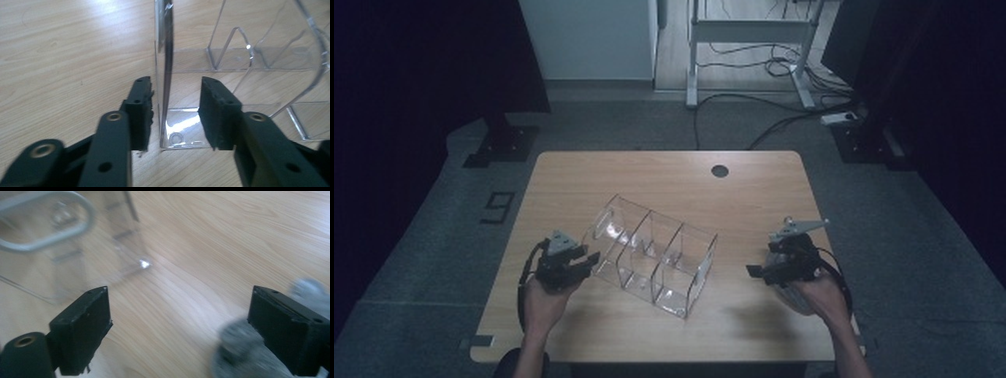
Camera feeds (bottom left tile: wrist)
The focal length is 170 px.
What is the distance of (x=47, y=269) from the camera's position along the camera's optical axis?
0.868ft

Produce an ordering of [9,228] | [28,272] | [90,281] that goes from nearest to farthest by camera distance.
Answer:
[90,281], [28,272], [9,228]

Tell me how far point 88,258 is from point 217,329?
0.211m

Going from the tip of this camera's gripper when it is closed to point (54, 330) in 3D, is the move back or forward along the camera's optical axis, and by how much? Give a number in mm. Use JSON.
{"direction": "back", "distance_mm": 53}

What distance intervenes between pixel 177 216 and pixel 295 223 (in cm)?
16.4

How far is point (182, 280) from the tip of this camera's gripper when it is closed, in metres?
0.105

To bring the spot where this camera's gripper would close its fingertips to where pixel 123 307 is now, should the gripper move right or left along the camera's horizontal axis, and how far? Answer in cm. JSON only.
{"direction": "left", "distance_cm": 6.0}

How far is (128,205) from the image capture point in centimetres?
30.3

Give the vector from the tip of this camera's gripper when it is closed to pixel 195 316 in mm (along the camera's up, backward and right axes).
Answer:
(-30, -80, 26)

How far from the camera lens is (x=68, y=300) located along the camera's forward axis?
0.758 ft

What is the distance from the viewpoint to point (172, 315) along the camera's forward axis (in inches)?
7.76

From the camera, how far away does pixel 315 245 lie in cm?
20.8

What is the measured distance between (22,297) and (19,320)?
0.117 feet

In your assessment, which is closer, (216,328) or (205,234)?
(216,328)

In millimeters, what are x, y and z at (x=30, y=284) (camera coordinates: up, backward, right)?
(-1, -255, -204)

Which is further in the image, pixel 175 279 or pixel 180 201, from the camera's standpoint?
pixel 180 201

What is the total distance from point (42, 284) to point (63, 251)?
6.2 centimetres

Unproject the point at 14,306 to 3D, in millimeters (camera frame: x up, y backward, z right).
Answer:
(-32, -241, -216)

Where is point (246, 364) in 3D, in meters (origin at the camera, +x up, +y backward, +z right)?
(-0.071, -0.149, 0.072)

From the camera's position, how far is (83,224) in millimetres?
300

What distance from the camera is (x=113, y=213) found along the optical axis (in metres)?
0.300

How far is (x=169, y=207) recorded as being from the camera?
28.3 cm

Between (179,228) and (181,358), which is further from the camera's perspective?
(179,228)

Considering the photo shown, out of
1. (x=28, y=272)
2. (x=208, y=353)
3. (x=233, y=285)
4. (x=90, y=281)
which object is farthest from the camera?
(x=28, y=272)

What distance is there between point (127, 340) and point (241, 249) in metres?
0.185

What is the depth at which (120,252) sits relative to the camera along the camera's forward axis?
0.838 ft

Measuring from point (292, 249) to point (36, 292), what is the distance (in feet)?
1.162
